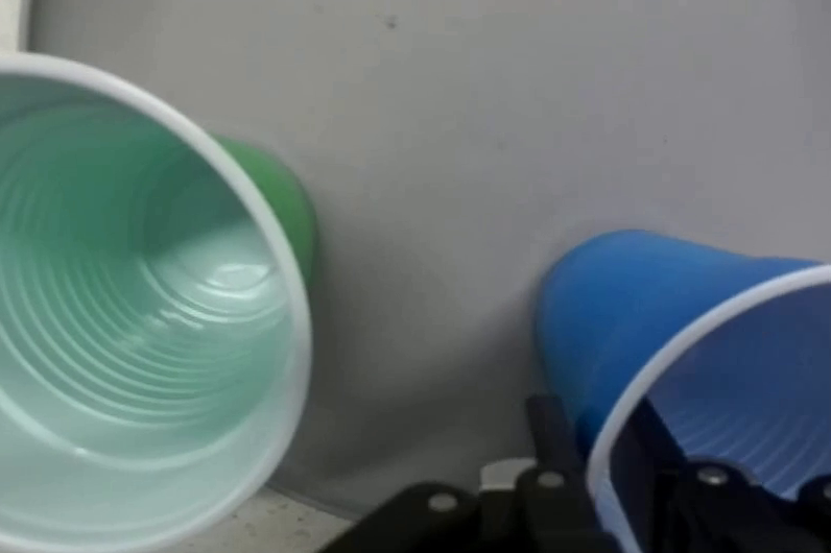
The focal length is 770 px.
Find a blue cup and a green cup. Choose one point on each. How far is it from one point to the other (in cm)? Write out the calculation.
Blue cup: pixel (817, 369), depth ≈ 19.6 cm
Green cup: pixel (48, 257), depth ≈ 17.8 cm
Offset across the image ≈ 18.9 cm
Depth offset = 19.6 - 17.8 = 1.8 cm
Total distance = √(offset across the image² + depth offset²) = √(18.9² + 1.8²) = 19.0 cm
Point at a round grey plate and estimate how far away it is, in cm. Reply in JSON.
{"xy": [493, 126], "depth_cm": 23.3}
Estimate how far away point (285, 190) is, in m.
0.21
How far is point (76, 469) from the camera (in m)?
0.16
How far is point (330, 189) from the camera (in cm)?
23.8
